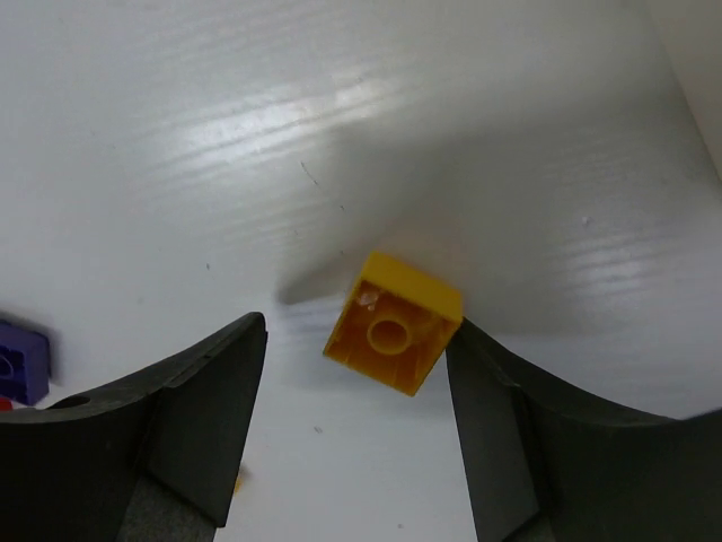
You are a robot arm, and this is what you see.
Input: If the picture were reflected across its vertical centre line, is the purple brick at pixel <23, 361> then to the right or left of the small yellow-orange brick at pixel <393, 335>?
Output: right
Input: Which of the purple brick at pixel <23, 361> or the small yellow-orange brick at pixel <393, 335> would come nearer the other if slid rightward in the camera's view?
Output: the purple brick
